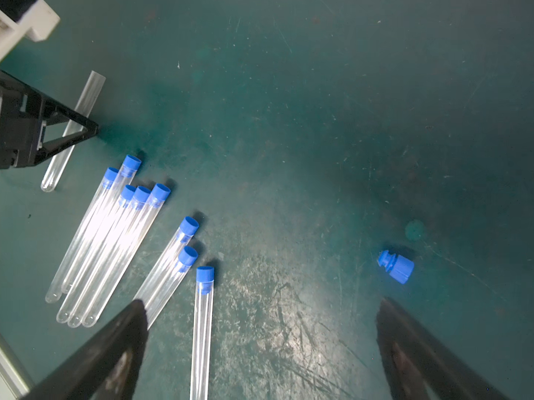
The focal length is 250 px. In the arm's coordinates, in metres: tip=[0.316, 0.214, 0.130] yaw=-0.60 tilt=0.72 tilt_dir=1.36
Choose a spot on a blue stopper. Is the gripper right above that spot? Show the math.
Blue stopper: pixel (398, 265)
Where the gripper would land: (304, 267)
Gap right in the image ≈ 0.065 m
Gap up in the image ≈ 0.007 m
Image right, in the arm's axes = (cos(yaw), sin(yaw)) = (cos(-0.60), sin(-0.60)) = (0.825, -0.565)
Image up, in the arm's axes = (-sin(yaw), cos(yaw)) = (0.565, 0.825)
Move = gap right · image right + gap up · image up = 0.065 · (0.825, -0.565) + 0.007 · (0.565, 0.825) = (0.058, -0.031) m
Goal = tip + move = (0.316, 0.214) + (0.058, -0.031) = (0.374, 0.183) m
Length of the move = √(0.058² + (-0.031)²) = 0.066 m
Lined up (within 0.02 m)? 0.066 ≥ 0.02, so no
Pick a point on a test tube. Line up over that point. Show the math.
Test tube: pixel (54, 294)
Where the gripper would land: (304, 267)
Gap right in the image ≈ -0.292 m
Gap up in the image ≈ -0.043 m
Image right, in the arm's axes = (cos(yaw), sin(yaw)) = (cos(-0.60), sin(-0.60)) = (0.825, -0.565)
Image up, in the arm's axes = (-sin(yaw), cos(yaw)) = (0.565, 0.825)
Move = gap right · image right + gap up · image up = -0.292 · (0.825, -0.565) + (-0.043) · (0.565, 0.825) = (-0.265, 0.130) m
Goal = tip + move = (0.316, 0.214) + (-0.265, 0.130) = (0.051, 0.344) m
Length of the move = √((-0.265)² + 0.130²) = 0.295 m
Lined up before moving (within 0.02 m)? 0.295 ≥ 0.02, so no
